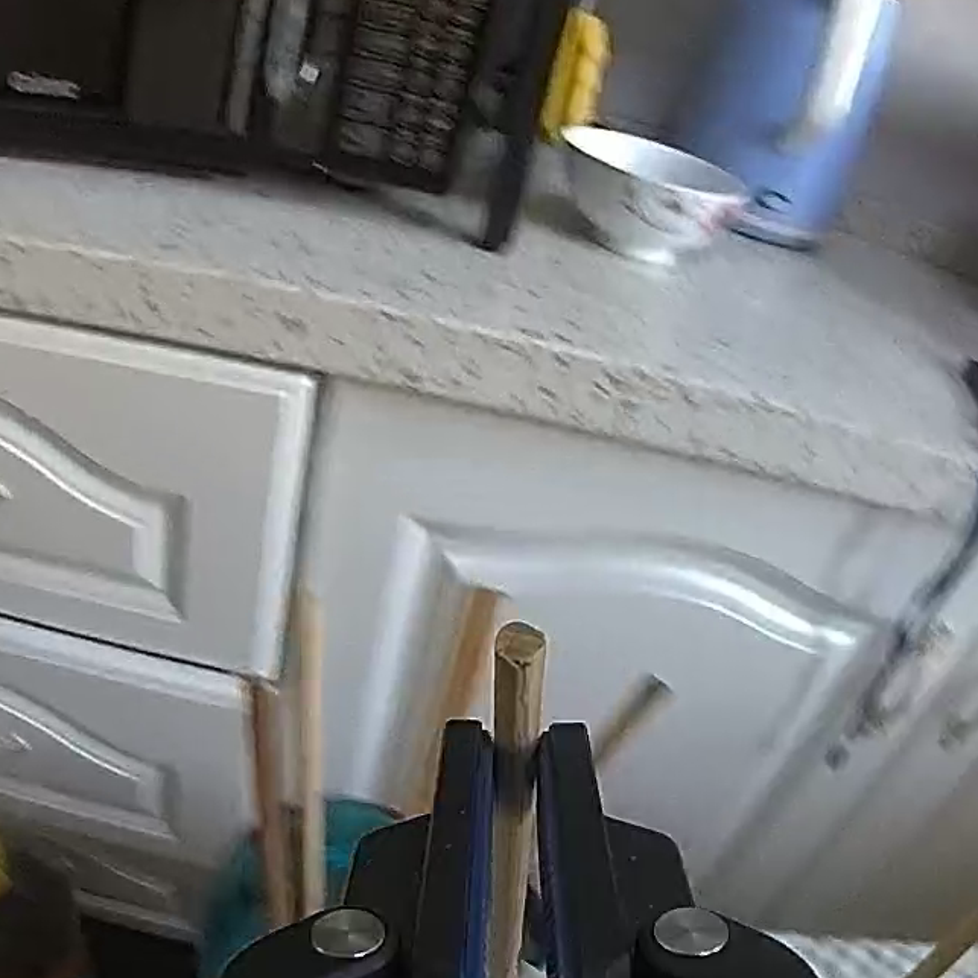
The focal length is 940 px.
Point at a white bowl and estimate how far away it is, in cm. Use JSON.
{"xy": [650, 192], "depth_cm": 52.8}
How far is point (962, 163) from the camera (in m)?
0.82
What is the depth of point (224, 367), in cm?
45.2
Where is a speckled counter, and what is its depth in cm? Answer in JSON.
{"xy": [368, 283], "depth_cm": 45.2}
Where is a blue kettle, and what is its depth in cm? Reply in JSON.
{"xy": [802, 93], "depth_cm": 61.9}
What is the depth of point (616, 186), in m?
0.54
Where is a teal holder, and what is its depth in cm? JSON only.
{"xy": [254, 892], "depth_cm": 32.0}
